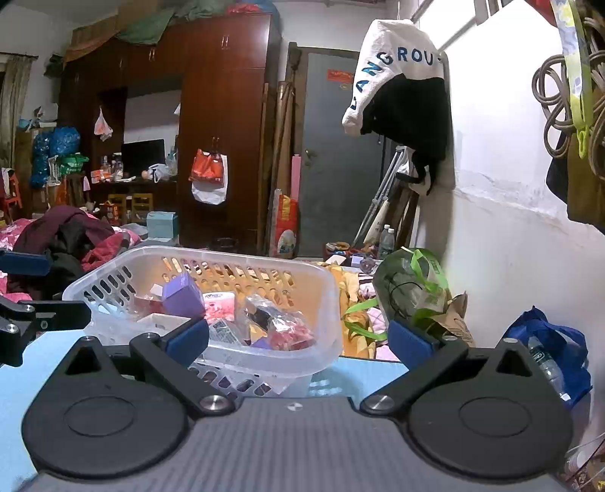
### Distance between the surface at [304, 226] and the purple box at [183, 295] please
243.4 cm.

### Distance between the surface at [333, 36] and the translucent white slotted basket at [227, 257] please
295.7 cm.

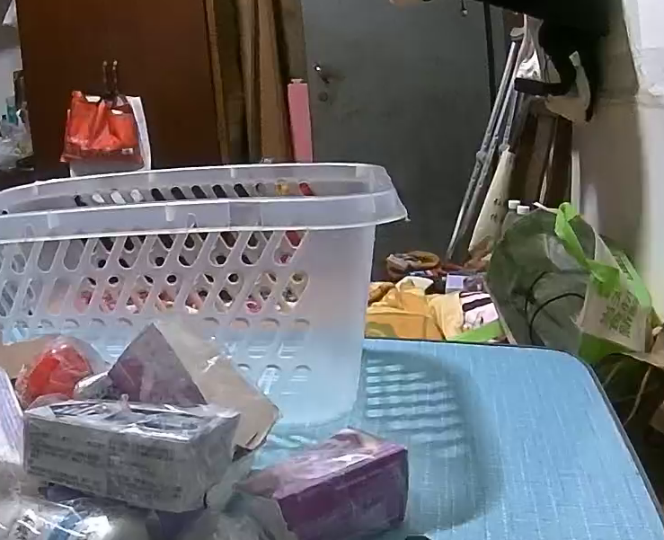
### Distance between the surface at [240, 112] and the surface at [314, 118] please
30.8 cm.

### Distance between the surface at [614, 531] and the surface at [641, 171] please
109.4 cm.

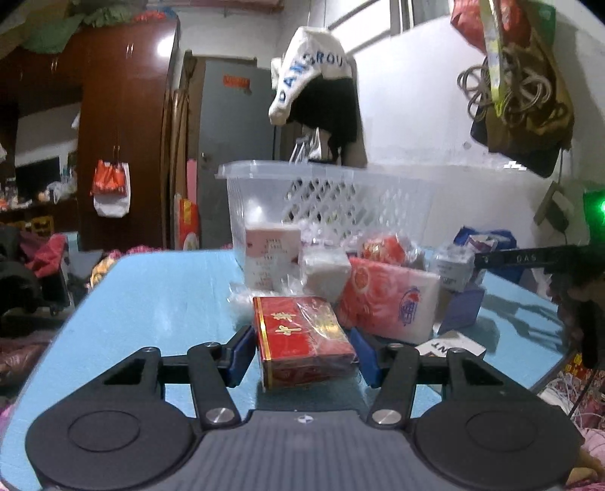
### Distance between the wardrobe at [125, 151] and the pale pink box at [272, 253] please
230.1 cm.

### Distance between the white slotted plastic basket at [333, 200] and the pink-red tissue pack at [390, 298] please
12.8 cm.

